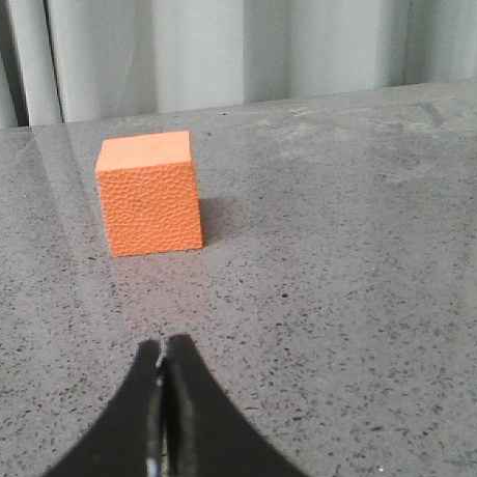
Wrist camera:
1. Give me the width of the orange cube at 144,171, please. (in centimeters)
5.8 centimeters
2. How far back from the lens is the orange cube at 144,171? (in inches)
11.7 inches
